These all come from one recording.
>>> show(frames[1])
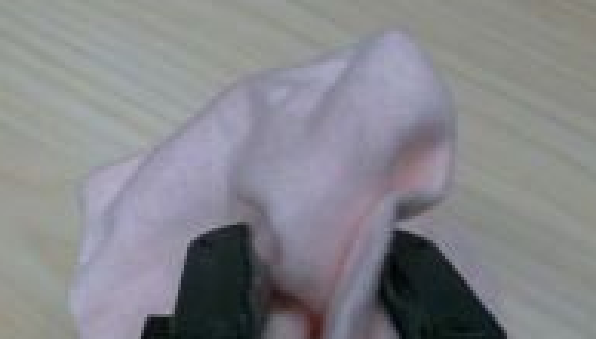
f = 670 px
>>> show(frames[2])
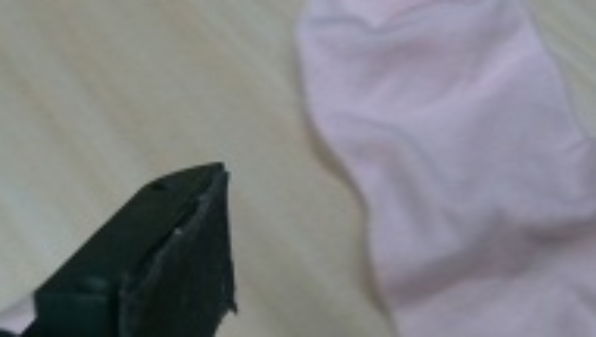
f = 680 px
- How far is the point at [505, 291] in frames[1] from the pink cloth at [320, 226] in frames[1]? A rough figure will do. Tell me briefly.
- About 123 mm, straight-line.
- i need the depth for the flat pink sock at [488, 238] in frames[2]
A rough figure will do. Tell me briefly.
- Depth: 187 mm.
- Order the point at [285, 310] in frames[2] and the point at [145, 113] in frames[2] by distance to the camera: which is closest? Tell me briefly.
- The point at [285, 310] in frames[2] is in front.
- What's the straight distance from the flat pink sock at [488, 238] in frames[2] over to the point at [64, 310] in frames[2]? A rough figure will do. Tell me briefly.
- I'd say 141 mm.
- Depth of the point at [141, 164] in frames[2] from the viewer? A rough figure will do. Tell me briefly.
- It's about 216 mm away.
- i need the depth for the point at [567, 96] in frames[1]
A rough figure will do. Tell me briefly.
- It's 235 mm away.
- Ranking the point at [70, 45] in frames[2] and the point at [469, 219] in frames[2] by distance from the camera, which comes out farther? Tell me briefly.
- The point at [70, 45] in frames[2] is further.
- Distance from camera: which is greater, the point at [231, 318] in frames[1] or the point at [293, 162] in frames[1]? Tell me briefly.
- I'd go with the point at [293, 162] in frames[1].
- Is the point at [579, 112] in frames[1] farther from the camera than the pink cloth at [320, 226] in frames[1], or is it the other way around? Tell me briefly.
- The point at [579, 112] in frames[1] sits farther back.
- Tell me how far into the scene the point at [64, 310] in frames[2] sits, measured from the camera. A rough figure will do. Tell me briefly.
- 68 mm or so.
